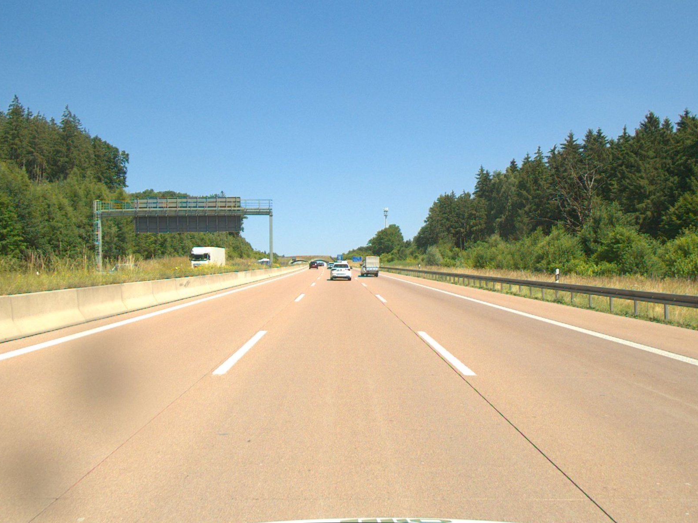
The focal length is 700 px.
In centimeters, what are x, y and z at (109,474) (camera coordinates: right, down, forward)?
(-175, 148, 516)

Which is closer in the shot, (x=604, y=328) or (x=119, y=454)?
(x=119, y=454)

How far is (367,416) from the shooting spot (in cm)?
705

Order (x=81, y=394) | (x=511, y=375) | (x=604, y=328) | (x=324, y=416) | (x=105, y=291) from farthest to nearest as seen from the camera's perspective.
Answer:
(x=105, y=291), (x=604, y=328), (x=511, y=375), (x=81, y=394), (x=324, y=416)

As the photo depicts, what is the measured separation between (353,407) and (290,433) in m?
1.24

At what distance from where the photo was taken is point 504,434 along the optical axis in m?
6.40

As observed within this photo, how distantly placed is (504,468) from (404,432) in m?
1.33

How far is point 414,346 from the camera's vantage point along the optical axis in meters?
12.8

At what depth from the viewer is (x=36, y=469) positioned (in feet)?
17.2

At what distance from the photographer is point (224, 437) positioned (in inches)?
245

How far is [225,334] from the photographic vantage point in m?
14.8

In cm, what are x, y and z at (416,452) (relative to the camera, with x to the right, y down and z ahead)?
(55, 149, 575)

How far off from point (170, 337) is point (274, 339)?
2176 mm

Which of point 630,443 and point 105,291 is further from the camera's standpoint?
point 105,291

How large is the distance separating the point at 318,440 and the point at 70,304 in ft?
41.0

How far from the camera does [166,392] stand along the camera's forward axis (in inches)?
330

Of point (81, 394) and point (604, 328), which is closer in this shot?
point (81, 394)

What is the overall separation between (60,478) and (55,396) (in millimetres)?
3305

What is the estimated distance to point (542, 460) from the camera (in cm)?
555

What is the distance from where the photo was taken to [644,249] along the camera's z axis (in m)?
68.9

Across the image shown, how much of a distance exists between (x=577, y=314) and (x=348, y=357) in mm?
11828

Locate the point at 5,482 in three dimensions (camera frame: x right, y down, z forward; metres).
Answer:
(-2.38, 1.46, 4.92)

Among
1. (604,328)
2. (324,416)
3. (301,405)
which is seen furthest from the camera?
(604,328)
